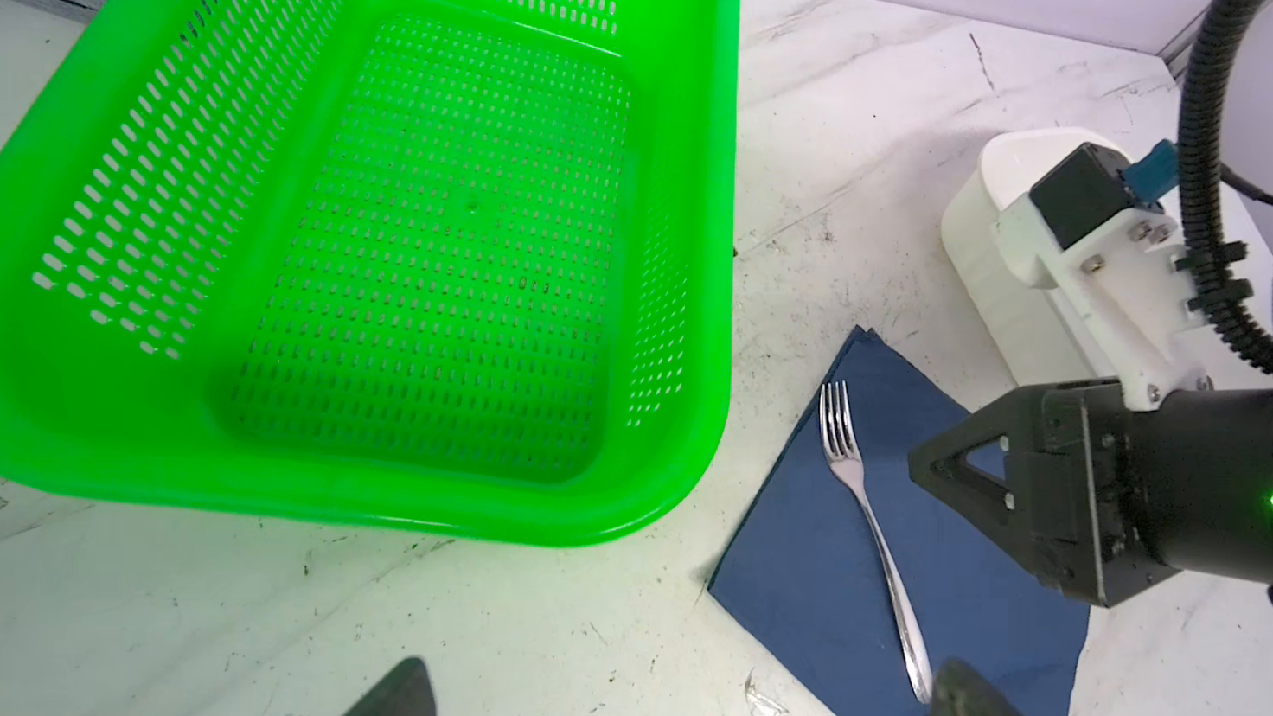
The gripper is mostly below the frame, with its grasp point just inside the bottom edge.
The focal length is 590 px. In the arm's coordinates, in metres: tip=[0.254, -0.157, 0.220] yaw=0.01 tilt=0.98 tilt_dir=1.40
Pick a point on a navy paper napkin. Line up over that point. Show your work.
Navy paper napkin: at (799, 573)
Spot straight below the gripper: (570, 700)
Gap right in the picture ≈ 0.117 m
Gap up in the picture ≈ 0.055 m
Picture right, in the arm's axes = (cos(yaw), sin(yaw)) = (cos(0.01), sin(0.01)) = (1.000, 0.010)
Picture up, in the arm's axes = (-sin(yaw), cos(yaw)) = (-0.010, 1.000)
Move = gap right × picture right + gap up × picture up = 0.117 × (1.000, 0.010) + 0.055 × (-0.010, 1.000) = (0.116, 0.056) m
New position = tip + move = (0.254, -0.157) + (0.116, 0.056) = (0.370, -0.101) m
Distance to move = √(0.116² + 0.056²) = 0.129 m
Already lined up (within 0.02 m)? 0.129 ≥ 0.02, so no
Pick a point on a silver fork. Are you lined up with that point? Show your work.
Silver fork: at (834, 393)
Spot straight below the gripper: (570, 700)
Gap right in the picture ≈ 0.149 m
Gap up in the picture ≈ 0.156 m
Picture right, in the arm's axes = (cos(yaw), sin(yaw)) = (cos(0.01), sin(0.01)) = (1.000, 0.010)
Picture up, in the arm's axes = (-sin(yaw), cos(yaw)) = (-0.010, 1.000)
Move = gap right × picture right + gap up × picture up = 0.149 × (1.000, 0.010) + 0.156 × (-0.010, 1.000) = (0.147, 0.157) m
New position = tip + move = (0.254, -0.157) + (0.147, 0.157) = (0.401, 0.000) m
Distance to move = √(0.147² + 0.157²) = 0.215 m
Lined up (within 0.02 m)? 0.215 ≥ 0.02, so no
